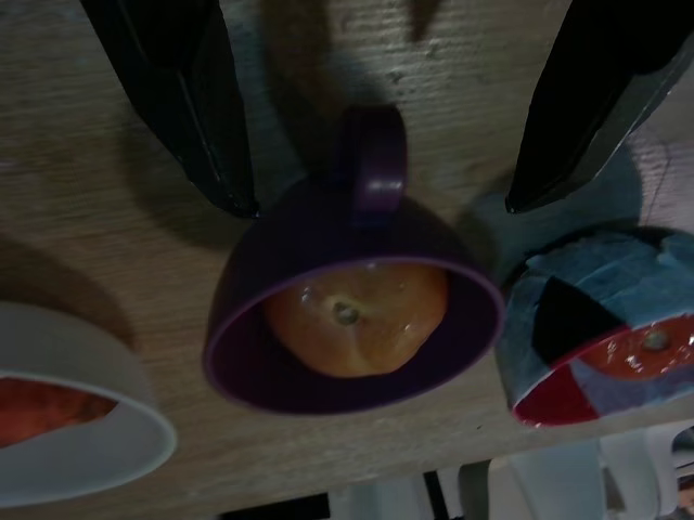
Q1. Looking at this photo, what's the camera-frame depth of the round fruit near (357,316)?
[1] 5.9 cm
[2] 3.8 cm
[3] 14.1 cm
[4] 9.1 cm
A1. [3] 14.1 cm

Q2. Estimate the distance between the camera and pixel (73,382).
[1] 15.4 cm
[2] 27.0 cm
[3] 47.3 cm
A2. [1] 15.4 cm

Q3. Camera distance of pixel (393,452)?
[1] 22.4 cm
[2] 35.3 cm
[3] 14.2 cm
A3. [2] 35.3 cm

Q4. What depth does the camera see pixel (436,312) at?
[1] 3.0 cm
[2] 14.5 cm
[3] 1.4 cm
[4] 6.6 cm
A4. [2] 14.5 cm

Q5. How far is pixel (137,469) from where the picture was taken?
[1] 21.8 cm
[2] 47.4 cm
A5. [1] 21.8 cm

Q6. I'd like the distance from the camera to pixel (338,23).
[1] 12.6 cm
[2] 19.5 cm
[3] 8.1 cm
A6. [1] 12.6 cm

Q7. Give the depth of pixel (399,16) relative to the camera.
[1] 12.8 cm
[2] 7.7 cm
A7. [1] 12.8 cm

